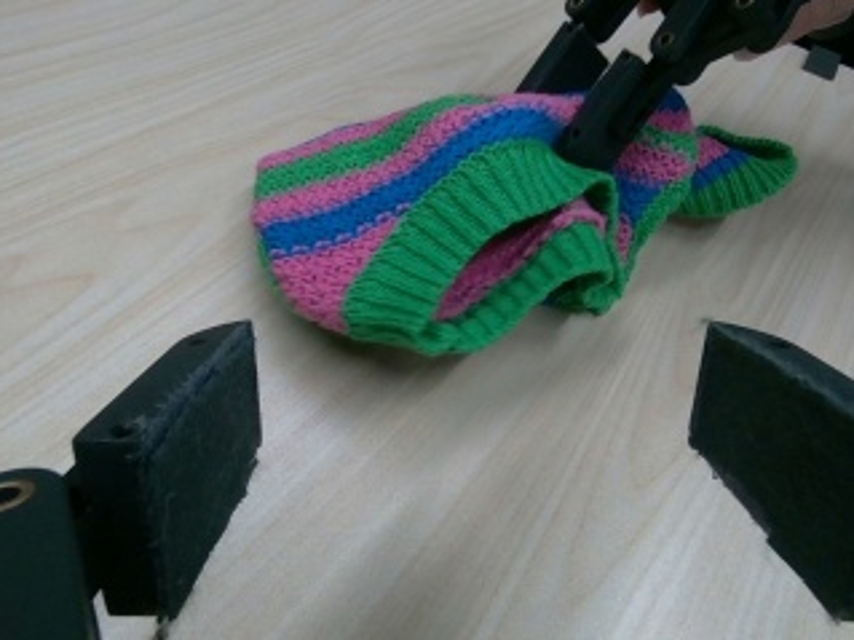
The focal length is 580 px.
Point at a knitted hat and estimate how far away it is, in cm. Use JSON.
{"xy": [435, 228], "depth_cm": 15.9}
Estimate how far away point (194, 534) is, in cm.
7.7
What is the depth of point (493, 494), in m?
0.157
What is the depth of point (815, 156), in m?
0.307
